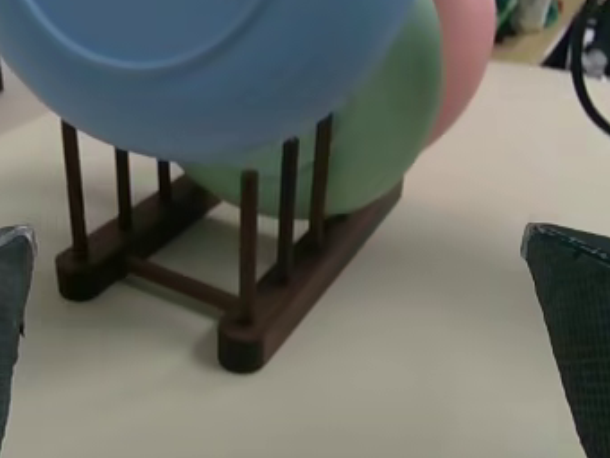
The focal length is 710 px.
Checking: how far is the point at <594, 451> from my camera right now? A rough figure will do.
9 centimetres

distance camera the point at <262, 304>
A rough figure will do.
34 centimetres

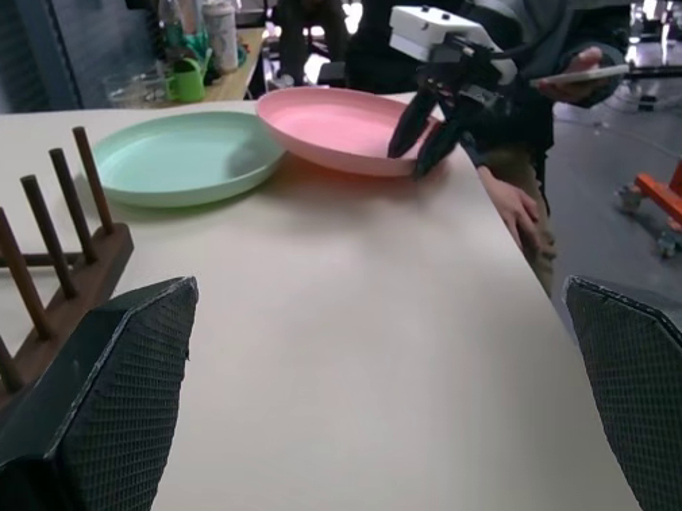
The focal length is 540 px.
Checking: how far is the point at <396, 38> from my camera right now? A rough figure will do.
39 centimetres

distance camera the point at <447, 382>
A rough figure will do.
27 centimetres

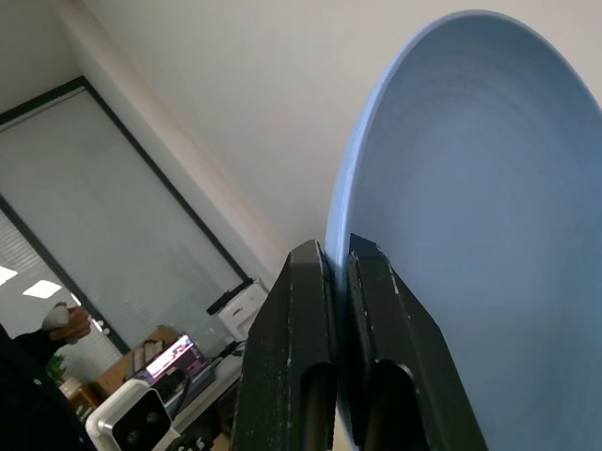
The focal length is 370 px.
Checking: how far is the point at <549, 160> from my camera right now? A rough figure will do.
17 centimetres

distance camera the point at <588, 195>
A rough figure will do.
17 centimetres

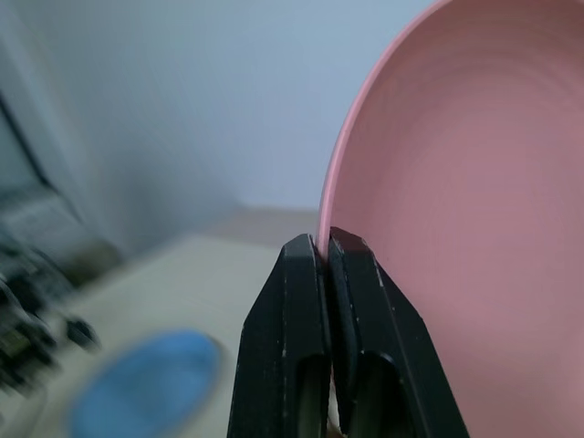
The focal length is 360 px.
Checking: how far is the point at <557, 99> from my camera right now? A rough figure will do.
14 centimetres

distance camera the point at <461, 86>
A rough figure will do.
13 centimetres

